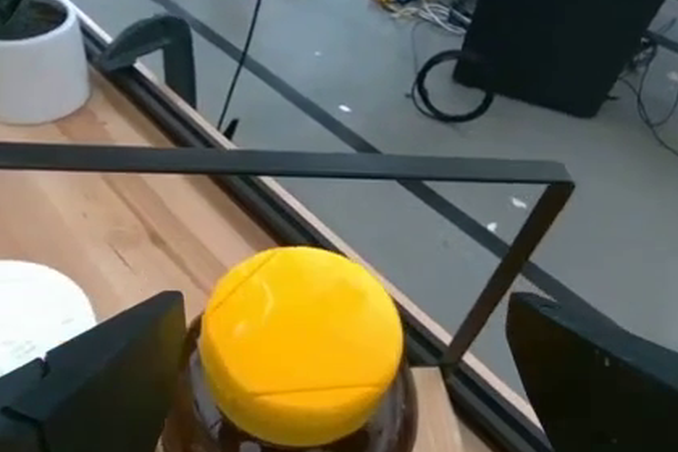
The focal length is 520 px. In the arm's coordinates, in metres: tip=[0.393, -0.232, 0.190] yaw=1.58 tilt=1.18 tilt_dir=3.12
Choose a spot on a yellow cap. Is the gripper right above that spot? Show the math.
Yellow cap: pixel (305, 351)
Going straight down, the gripper lands at: (347, 338)
Gap right in the image ≈ -0.009 m
Gap up in the image ≈ -0.004 m
Image right, in the arm's axes = (cos(yaw), sin(yaw)) = (cos(1.58), sin(1.58)) = (-0.009, 1.000)
Image up, in the arm's axes = (-sin(yaw), cos(yaw)) = (-1.000, -0.009)
Move = gap right × image right + gap up × image up = -0.009 × (-0.009, 1.000) + (-0.004) × (-1.000, -0.009) = (0.004, -0.009) m
New position = tip + move = (0.393, -0.232) + (0.004, -0.009) = (0.397, -0.241) m
Distance to move = √(0.004² + (-0.009)²) = 0.010 m
Lined up (within 0.02 m)? 0.010 < 0.02, so yes
